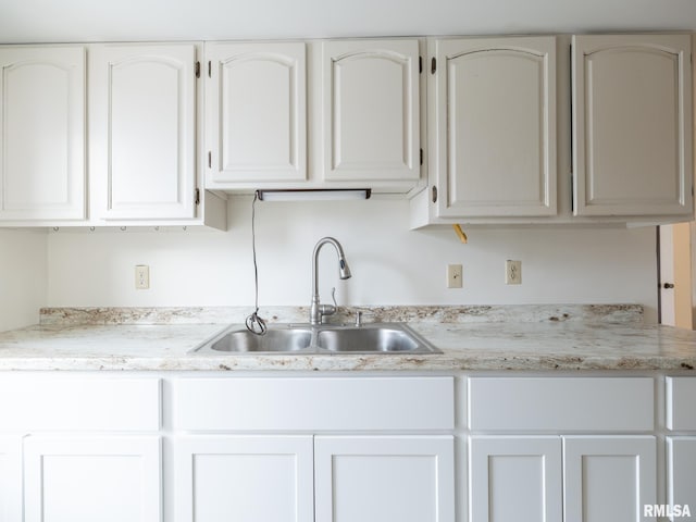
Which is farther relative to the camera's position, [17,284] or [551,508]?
[17,284]

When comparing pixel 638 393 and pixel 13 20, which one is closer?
pixel 638 393

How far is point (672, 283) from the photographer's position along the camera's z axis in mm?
1821

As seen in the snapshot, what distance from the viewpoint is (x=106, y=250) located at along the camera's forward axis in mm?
1859

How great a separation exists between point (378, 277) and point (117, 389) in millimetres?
1109

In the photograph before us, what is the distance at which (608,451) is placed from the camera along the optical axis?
1.18 m

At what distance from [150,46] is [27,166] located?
66 cm

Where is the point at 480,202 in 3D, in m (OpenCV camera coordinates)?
(0.49, -0.22, 1.49)

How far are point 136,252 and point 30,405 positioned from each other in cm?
79

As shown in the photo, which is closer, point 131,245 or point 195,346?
point 195,346

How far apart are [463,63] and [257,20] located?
2.55 ft

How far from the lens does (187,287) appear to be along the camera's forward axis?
1852 mm

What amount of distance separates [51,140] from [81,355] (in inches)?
33.9

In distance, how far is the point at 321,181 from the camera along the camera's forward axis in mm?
1525

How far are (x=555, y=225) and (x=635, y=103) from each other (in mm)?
534

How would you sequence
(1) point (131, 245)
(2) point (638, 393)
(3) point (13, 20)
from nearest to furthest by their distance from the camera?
1. (2) point (638, 393)
2. (3) point (13, 20)
3. (1) point (131, 245)

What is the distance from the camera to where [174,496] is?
47.8 inches

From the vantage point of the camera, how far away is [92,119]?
60.5 inches

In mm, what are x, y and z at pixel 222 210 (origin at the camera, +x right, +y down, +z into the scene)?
(-559, -225, 1775)

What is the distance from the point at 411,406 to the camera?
3.93 feet

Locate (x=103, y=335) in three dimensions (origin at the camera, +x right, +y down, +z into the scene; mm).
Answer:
(-968, 295, 1580)

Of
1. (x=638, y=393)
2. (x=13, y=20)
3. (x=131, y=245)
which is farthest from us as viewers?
(x=131, y=245)

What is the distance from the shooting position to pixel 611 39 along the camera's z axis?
4.89ft
